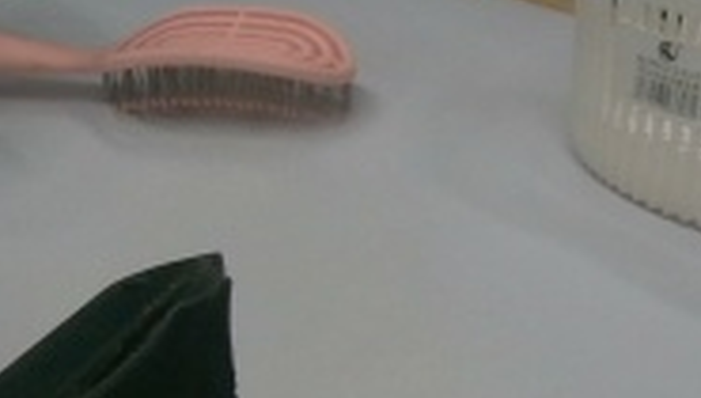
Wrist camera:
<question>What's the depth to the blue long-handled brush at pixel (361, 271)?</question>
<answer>blue long-handled brush not found</answer>
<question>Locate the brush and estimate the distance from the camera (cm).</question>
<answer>(164, 54), 41.3 centimetres</answer>
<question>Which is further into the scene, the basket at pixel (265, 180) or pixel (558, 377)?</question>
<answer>not in view</answer>
